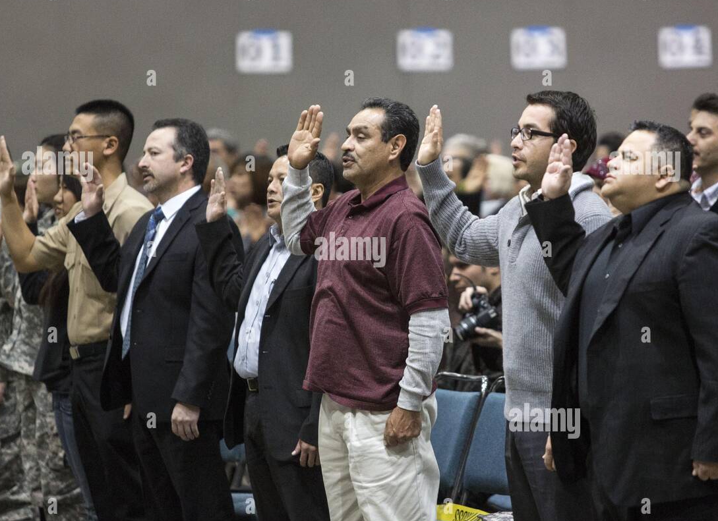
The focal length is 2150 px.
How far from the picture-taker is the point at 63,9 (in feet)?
56.1

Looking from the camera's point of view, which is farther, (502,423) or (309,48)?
(309,48)

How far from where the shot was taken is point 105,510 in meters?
7.38

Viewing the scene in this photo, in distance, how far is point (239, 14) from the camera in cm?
1687

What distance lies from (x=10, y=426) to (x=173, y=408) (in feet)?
6.40

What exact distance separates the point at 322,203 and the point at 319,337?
1.40 m

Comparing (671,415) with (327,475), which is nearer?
(671,415)

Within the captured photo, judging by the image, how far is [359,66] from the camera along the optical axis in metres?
17.1

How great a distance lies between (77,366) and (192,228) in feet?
2.50

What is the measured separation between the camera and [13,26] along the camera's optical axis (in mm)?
17117

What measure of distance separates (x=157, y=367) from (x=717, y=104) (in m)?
2.46

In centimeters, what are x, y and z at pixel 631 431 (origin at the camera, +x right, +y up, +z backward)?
(58, -37, -460)

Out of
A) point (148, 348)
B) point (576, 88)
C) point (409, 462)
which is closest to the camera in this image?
point (409, 462)

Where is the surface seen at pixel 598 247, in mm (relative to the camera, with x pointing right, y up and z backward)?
(558, 29, -5003)

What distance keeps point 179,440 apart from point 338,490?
3.72ft

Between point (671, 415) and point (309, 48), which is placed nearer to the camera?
point (671, 415)

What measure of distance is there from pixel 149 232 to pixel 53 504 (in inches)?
57.1

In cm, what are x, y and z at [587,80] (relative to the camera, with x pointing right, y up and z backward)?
(179, 141, -1680)

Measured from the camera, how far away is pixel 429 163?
5765 mm

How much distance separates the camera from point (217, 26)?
17.0 metres

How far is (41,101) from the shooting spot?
56.4 feet

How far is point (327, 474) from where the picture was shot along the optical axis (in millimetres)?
5596

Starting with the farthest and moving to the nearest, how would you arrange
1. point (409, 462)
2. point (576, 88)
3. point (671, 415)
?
point (576, 88)
point (409, 462)
point (671, 415)
